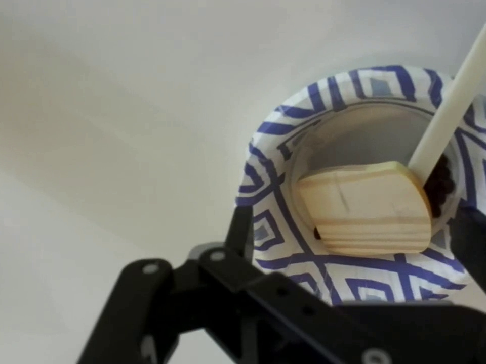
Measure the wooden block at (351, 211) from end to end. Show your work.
True size: about 6.8 cm
Edge pixels: (310, 216), (428, 204)
Size in pixels = sqrt((428 - 310)^2 + (216 - 204)^2) = 119 px
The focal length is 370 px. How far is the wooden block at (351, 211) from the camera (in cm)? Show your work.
Depth = focal length * true size / size in pixels = 370 * 6.8 / 119 = 21.1 cm
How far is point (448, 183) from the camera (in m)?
0.22
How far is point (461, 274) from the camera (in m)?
0.21
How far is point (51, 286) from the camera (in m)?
0.29
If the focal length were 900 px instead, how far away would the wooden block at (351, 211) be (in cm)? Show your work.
Depth = focal length * true size / size in pixels = 900 * 6.8 / 119 = 51.4 cm
